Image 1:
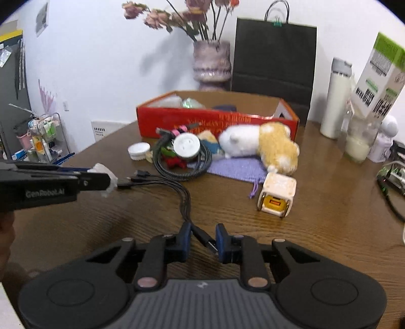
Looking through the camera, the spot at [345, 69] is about 0.31 m away.
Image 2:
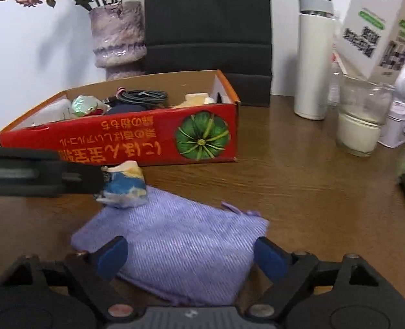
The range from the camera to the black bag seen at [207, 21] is 0.40 m.
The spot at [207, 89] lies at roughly 0.44 m from the camera.
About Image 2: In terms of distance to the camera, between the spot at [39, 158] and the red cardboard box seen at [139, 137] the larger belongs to the red cardboard box seen at [139, 137].
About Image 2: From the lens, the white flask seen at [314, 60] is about 0.34 m away.
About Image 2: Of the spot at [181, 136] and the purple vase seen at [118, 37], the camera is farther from the purple vase seen at [118, 37].
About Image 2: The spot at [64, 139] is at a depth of 0.25 m.
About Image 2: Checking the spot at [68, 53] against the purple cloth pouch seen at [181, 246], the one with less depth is the purple cloth pouch seen at [181, 246].
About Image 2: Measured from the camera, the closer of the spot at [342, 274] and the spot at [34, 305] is the spot at [34, 305].
